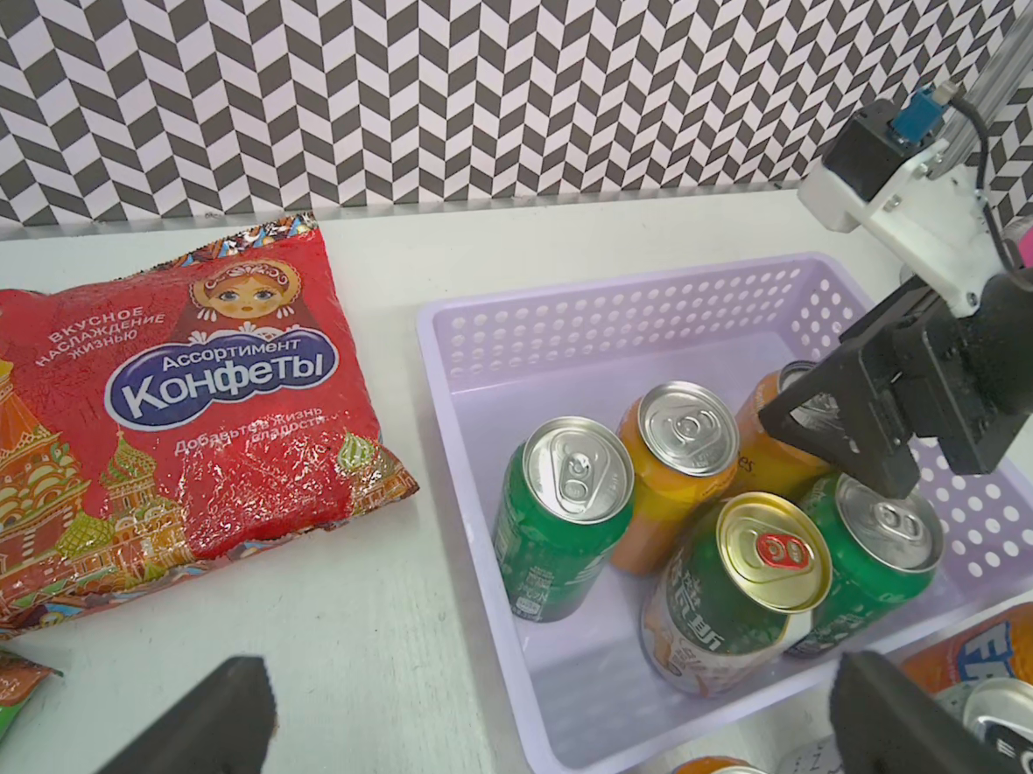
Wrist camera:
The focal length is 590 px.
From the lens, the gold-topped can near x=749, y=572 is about 27 cm away.
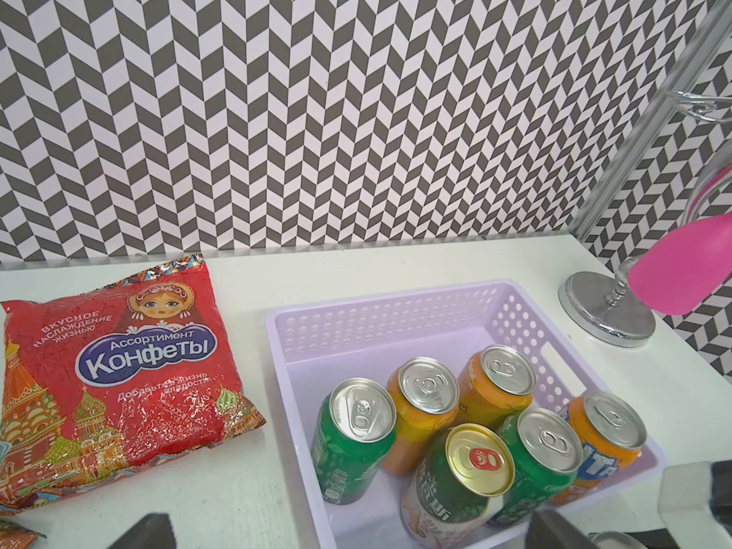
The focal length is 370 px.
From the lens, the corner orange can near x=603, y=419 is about 33 cm away.
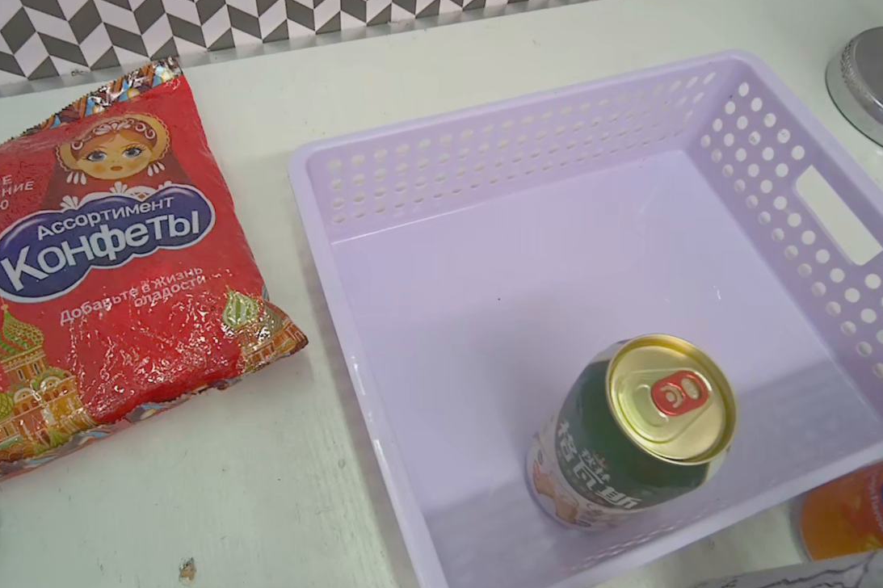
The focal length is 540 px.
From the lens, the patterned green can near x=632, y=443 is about 23 cm away.
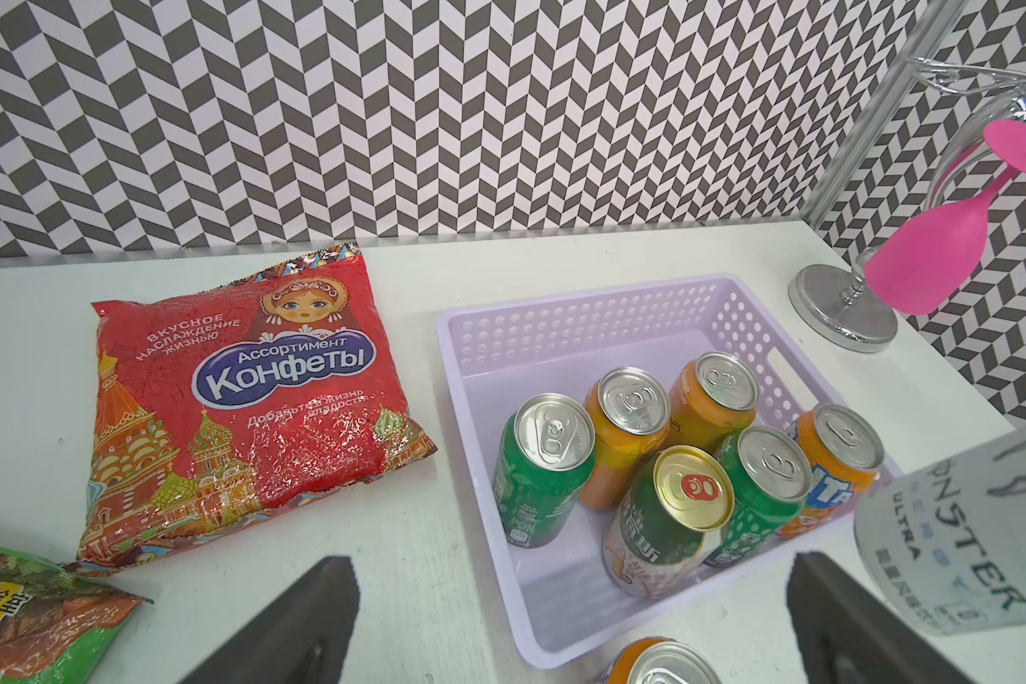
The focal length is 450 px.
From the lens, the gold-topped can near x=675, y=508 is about 29 cm away.
